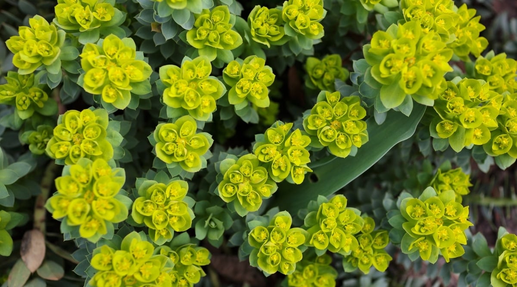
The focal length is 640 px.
Check whether the width of the rosette of leaves at (x=405, y=65) is under 4 cm.
No
Depth estimate for the long strap-shaped leaf at (x=349, y=165), please. A rough figure will do. Tell me briefly.
About 48 cm.
